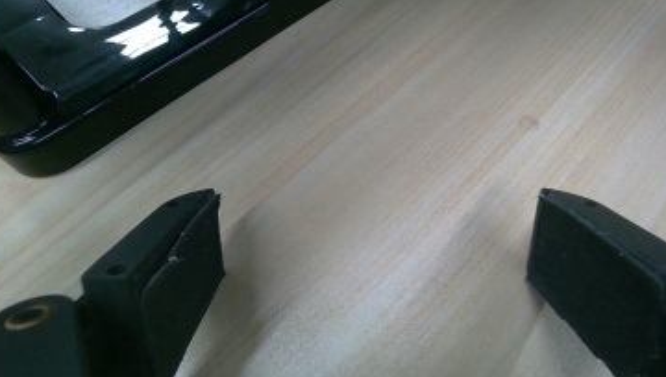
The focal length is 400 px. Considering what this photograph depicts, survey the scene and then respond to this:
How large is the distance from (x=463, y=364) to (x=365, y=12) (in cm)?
12.2

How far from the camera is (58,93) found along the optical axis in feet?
0.369

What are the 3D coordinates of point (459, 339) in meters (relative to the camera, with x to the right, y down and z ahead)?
(0.030, 0.036, 0.094)

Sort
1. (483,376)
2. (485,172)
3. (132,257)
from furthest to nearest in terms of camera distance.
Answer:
1. (485,172)
2. (483,376)
3. (132,257)

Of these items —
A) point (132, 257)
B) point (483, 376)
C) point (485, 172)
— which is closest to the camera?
point (132, 257)

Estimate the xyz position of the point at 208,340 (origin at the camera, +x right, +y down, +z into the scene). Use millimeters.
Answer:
(-29, 36, 94)

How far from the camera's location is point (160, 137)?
122mm

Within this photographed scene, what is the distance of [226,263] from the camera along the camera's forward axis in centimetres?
10.3

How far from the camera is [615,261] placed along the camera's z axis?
0.063m

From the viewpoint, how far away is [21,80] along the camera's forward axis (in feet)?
0.327

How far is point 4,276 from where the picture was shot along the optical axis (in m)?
0.102

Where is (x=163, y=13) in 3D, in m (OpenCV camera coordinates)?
(-0.054, -0.056, 0.128)

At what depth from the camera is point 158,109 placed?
0.126 m

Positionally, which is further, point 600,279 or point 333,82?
point 333,82

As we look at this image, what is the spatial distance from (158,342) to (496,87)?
120mm

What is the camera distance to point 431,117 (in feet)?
0.411

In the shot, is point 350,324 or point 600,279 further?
point 350,324

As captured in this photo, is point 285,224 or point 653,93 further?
point 653,93

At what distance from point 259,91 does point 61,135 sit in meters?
0.057

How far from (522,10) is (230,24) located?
0.352 ft

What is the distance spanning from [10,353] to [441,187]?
0.097 m

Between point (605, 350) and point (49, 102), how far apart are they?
13.9 centimetres

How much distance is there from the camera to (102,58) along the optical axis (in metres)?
0.119
